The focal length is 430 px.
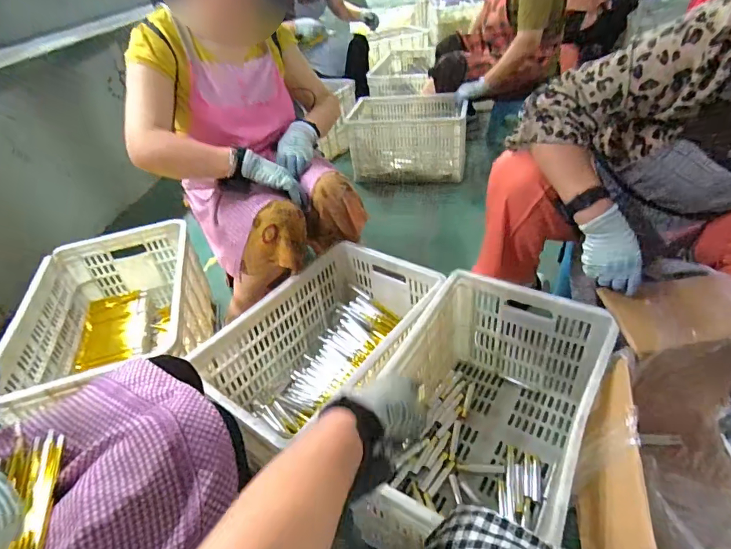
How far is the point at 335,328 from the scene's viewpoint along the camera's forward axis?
1027mm

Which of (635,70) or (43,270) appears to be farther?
(43,270)

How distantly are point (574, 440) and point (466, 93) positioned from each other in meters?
1.244

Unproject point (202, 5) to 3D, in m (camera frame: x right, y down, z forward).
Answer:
(-0.302, -0.497, 0.799)

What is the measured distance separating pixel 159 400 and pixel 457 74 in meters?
1.518

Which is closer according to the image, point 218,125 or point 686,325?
point 686,325

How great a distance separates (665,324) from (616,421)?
7.87 inches

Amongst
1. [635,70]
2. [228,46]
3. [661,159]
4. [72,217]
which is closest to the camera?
[635,70]

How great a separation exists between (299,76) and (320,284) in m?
0.526

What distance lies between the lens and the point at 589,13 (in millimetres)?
1806

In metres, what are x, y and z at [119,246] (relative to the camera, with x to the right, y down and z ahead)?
(-0.622, -0.070, 1.096)

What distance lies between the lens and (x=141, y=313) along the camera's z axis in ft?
3.744

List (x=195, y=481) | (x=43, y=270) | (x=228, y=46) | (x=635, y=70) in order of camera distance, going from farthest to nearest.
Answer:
(x=43, y=270)
(x=228, y=46)
(x=635, y=70)
(x=195, y=481)

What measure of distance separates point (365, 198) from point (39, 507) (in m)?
1.399

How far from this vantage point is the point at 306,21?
5.996 ft

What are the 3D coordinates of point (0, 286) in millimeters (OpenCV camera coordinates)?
(-1250, 43, 1481)

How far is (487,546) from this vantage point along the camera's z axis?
0.371 meters

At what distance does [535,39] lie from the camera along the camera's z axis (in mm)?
1365

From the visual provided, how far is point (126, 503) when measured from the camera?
41.2 cm

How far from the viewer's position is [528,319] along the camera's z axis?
820 mm

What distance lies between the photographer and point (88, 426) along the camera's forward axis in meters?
0.514

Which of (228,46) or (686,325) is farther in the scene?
(228,46)

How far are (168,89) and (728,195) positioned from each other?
3.266 feet
